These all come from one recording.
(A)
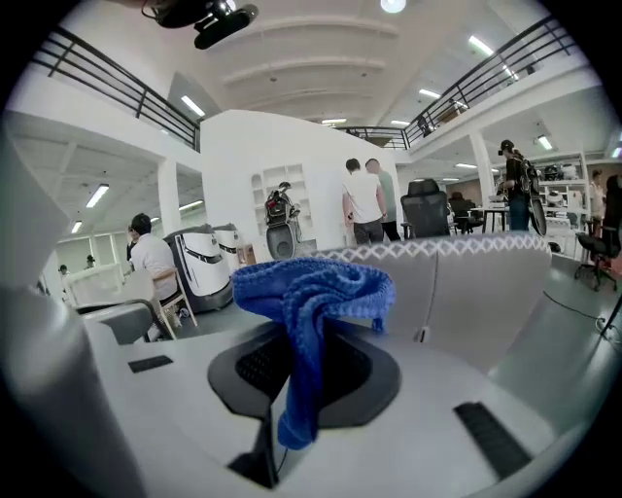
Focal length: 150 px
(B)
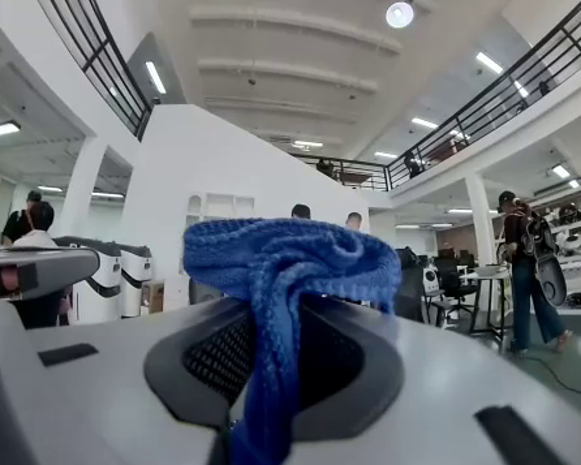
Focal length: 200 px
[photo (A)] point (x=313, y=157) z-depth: 7.6 feet
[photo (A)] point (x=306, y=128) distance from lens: 7.4 feet
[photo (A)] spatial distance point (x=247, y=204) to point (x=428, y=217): 8.5 feet
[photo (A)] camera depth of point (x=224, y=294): 5.3 feet
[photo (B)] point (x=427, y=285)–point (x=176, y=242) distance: 11.9 feet
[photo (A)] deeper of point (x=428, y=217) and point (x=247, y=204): Point (x=247, y=204)
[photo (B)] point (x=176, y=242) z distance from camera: 7.7 feet
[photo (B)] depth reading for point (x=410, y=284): 4.9 feet
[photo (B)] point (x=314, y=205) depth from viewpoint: 9.5 feet
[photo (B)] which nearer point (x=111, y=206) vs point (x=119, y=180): Point (x=119, y=180)
